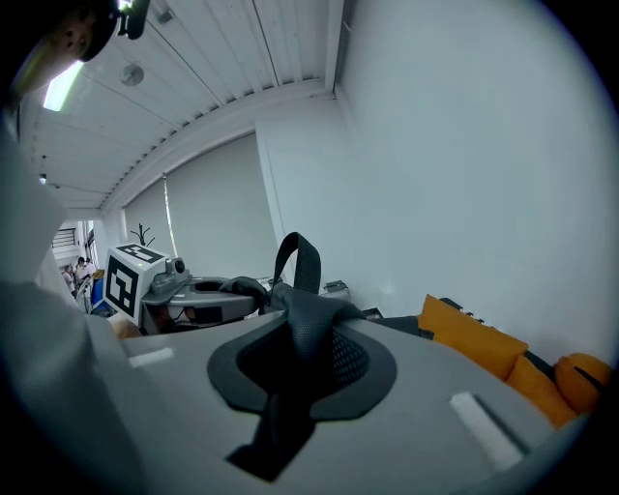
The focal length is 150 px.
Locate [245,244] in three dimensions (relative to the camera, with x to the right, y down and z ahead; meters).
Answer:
(-0.837, -0.003, 1.834)

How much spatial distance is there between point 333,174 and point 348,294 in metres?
1.282

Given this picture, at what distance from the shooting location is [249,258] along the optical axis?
72.84 inches

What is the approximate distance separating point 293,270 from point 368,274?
0.867m

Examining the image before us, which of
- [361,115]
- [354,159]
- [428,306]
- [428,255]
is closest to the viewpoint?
[428,306]

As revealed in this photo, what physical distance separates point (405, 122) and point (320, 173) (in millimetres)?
986

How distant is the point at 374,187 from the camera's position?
1380 mm

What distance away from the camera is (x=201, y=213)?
6.050 feet

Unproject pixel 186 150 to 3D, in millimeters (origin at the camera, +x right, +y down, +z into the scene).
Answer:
(-1844, -1416, 1582)

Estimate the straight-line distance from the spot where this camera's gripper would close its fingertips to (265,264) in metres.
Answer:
1.827

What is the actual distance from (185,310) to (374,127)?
5.210 ft

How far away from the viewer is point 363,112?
109.1 cm

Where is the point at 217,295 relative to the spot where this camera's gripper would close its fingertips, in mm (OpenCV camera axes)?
(-95, 4, 36)

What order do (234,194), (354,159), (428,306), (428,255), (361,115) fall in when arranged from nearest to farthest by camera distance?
(428,306)
(428,255)
(361,115)
(354,159)
(234,194)

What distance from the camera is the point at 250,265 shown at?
6.101 ft

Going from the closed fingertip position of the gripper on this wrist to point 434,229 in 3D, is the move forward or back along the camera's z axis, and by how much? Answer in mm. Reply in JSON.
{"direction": "forward", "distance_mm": 599}

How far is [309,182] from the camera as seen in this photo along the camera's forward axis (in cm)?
154.1

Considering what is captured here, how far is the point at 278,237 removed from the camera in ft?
5.366

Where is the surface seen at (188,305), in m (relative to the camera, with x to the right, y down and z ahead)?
(-0.124, 0.062, 0.119)

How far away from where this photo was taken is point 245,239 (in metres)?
1.827

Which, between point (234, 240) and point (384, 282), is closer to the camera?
point (384, 282)

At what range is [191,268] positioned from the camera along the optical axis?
196.6cm

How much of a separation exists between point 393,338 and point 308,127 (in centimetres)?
200.9

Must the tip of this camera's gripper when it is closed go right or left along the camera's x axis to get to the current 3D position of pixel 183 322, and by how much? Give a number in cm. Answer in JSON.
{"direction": "left", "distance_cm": 12.8}

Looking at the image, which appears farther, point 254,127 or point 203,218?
point 203,218

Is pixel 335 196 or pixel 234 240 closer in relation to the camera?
pixel 335 196

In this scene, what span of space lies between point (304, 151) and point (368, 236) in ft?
3.957
